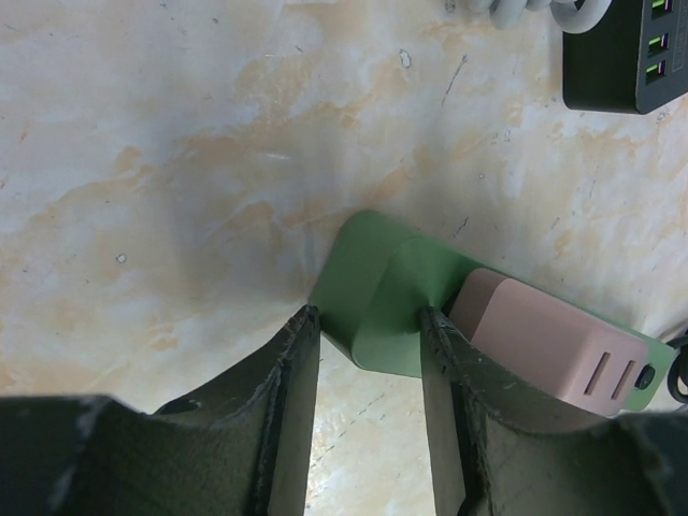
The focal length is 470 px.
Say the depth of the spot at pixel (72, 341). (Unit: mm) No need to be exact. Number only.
126
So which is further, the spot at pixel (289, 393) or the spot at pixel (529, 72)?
spot at pixel (529, 72)
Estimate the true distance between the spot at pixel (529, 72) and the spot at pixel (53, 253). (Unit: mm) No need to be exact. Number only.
169
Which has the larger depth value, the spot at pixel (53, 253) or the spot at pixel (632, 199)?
spot at pixel (632, 199)
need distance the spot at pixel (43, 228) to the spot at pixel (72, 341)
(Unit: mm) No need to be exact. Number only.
32
